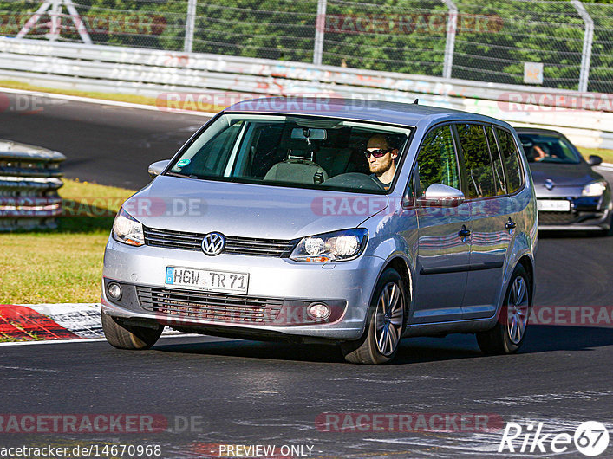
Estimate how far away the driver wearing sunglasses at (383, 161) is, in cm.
1754.7
